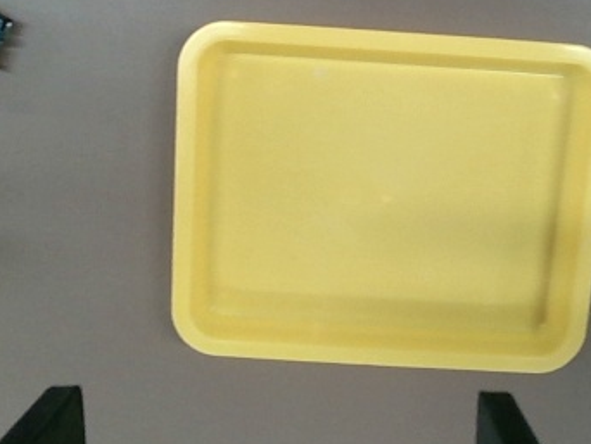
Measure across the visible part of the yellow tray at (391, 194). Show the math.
Actual size ~ 26.0 cm
Edge pixels: (378, 363), (400, 34)
Apparent size = sqrt((400 - 378)**2 + (363 - 34)**2) = 330 px
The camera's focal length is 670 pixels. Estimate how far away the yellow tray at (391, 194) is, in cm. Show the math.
Distance from the camera = focal length * actual size / apparent size = 670 * 26.0 / 330 = 52.8 cm
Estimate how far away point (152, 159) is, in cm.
53.8
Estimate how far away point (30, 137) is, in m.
0.535
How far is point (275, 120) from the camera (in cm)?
53.3
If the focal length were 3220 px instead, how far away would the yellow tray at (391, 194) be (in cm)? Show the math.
Distance from the camera = focal length * actual size / apparent size = 3220 * 26.0 / 330 = 253.7 cm
